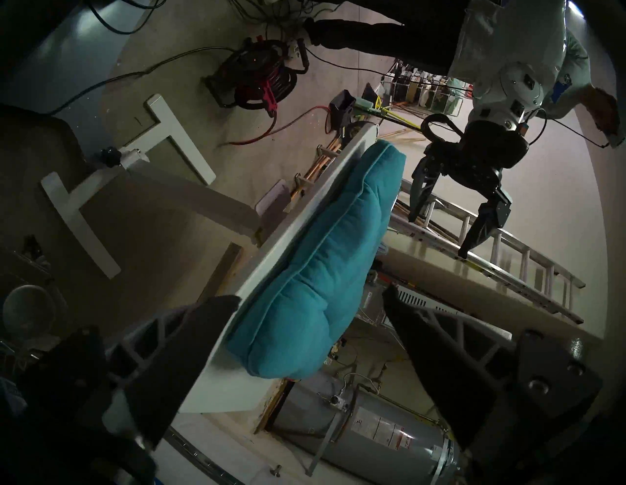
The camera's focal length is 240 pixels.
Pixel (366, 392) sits 70.5in from the camera.
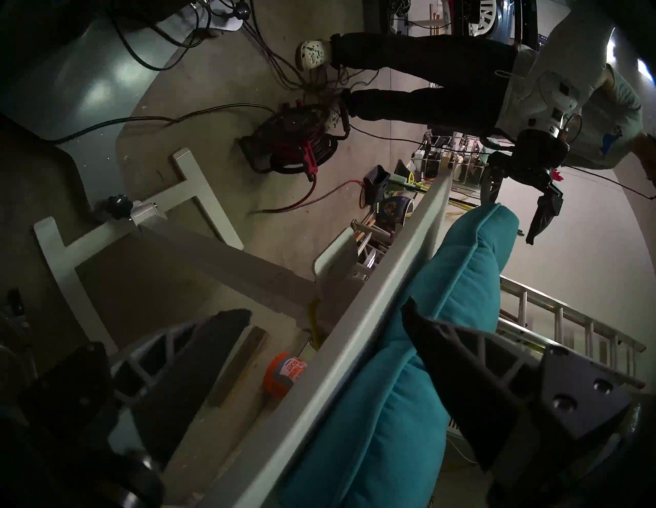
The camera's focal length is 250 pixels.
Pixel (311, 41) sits 40.6in from the camera.
